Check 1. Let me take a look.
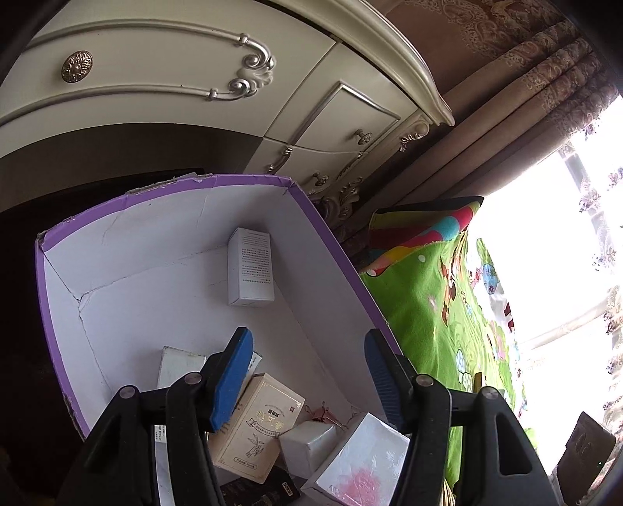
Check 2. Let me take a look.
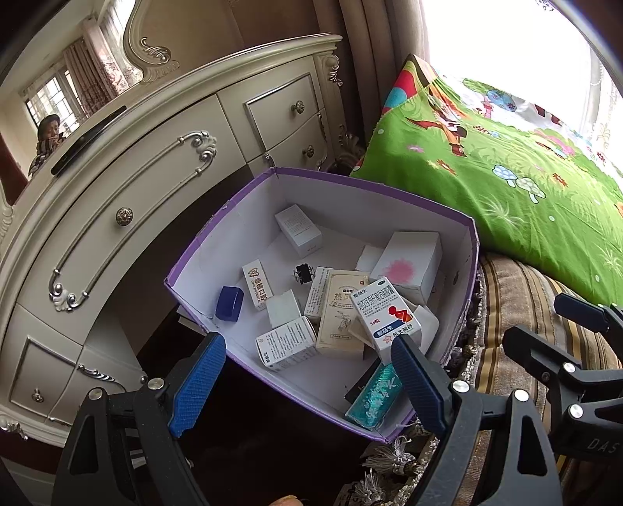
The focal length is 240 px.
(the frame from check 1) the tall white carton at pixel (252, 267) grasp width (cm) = 5.0
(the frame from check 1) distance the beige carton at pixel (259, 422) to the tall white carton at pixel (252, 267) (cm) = 15.7
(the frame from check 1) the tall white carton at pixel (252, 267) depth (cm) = 25.2
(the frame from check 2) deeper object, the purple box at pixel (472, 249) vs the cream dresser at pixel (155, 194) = cream dresser
